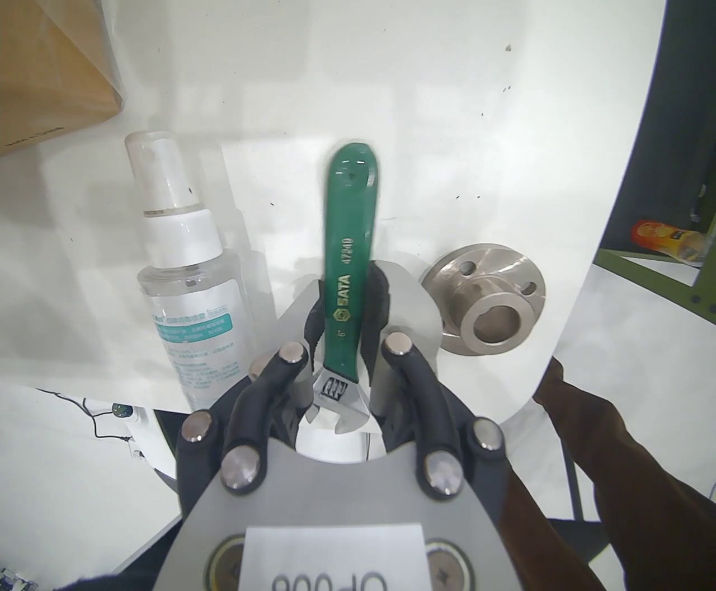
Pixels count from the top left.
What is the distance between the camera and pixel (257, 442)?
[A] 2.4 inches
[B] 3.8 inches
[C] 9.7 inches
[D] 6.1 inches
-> [A] 2.4 inches
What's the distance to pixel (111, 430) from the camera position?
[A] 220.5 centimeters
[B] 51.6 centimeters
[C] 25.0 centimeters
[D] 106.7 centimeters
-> [D] 106.7 centimeters
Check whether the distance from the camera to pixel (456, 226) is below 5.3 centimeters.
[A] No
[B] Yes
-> [A] No
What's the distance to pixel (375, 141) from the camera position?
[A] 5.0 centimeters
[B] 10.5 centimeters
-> [B] 10.5 centimeters
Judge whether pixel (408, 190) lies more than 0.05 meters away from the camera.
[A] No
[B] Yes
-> [B] Yes
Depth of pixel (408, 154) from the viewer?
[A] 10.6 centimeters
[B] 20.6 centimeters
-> [A] 10.6 centimeters
